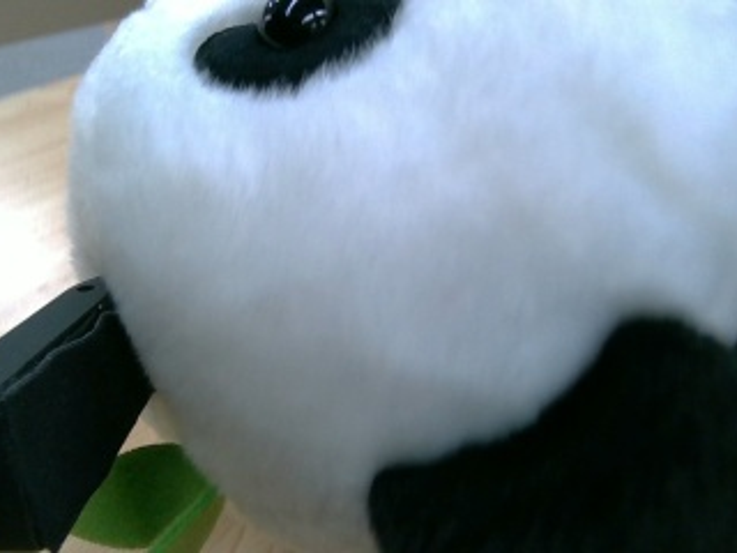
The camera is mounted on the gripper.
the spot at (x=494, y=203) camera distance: 67 millimetres
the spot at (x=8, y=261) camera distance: 222 millimetres
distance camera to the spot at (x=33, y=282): 214 millimetres
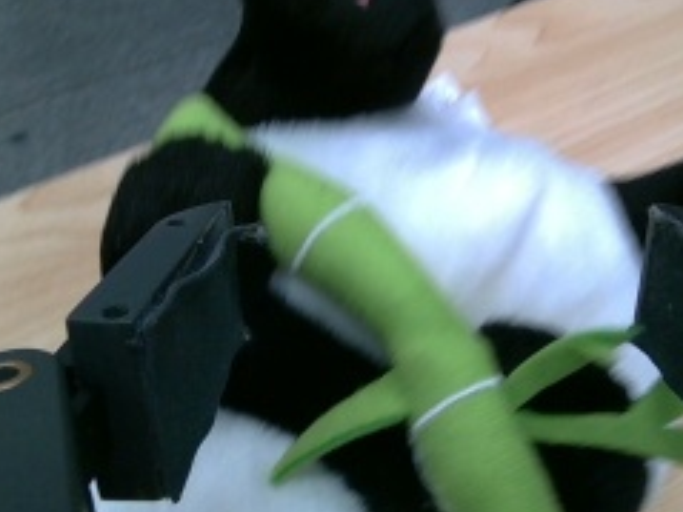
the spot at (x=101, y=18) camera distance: 1203 millimetres
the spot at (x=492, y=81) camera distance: 286 millimetres
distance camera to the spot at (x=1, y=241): 243 millimetres
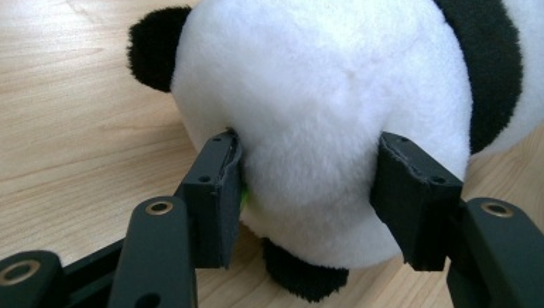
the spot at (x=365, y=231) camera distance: 96 millimetres
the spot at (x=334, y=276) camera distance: 134 millimetres
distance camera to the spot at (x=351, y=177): 89 millimetres
